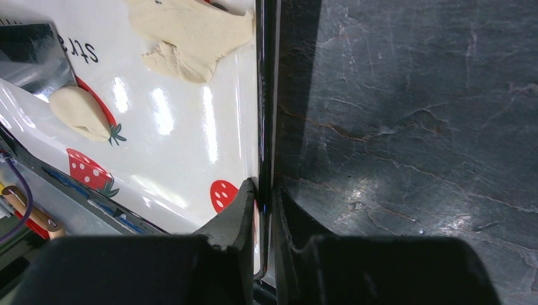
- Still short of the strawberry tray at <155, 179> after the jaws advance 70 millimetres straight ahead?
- nope
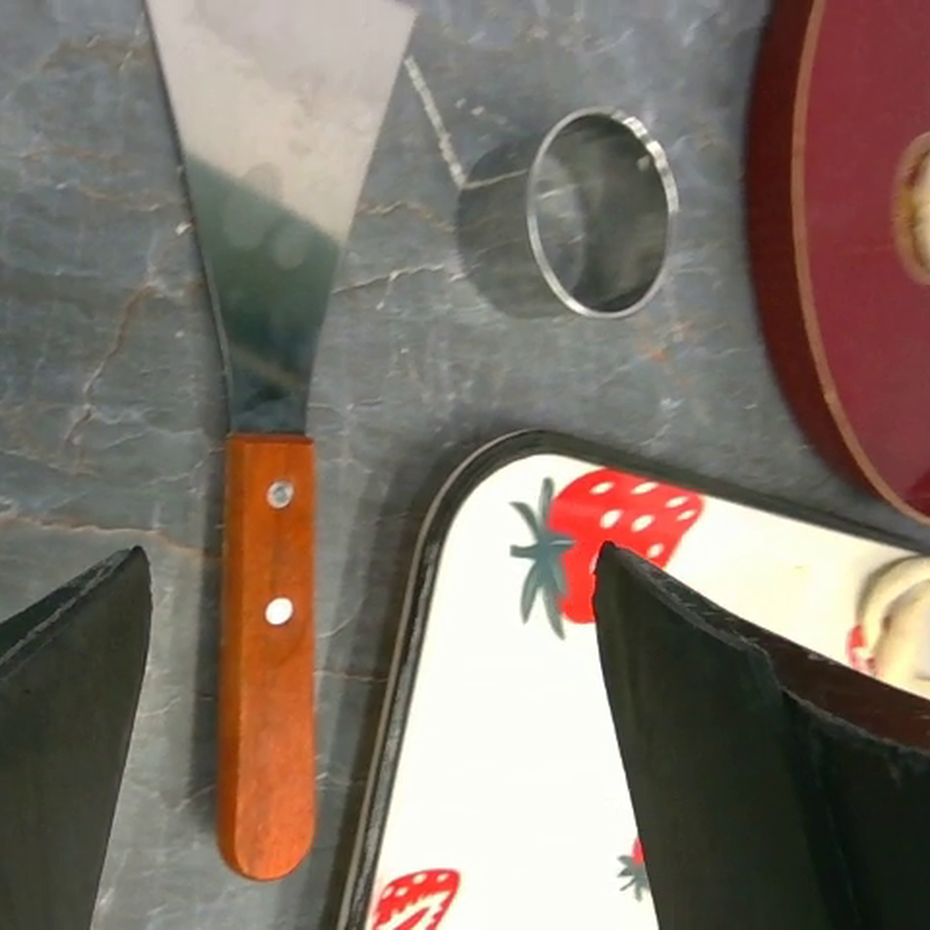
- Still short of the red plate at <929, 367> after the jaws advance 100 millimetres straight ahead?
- yep
